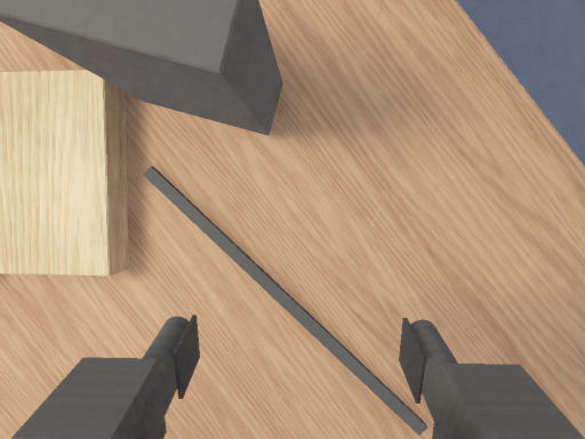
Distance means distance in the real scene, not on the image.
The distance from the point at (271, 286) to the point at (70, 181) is 0.150 m.
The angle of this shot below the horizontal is 85°.
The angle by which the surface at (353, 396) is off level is 0°.
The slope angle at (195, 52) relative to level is 0°.
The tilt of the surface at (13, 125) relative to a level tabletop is 0°.
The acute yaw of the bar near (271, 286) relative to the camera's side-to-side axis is 43°.
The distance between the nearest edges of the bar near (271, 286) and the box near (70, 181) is 0.014 m.
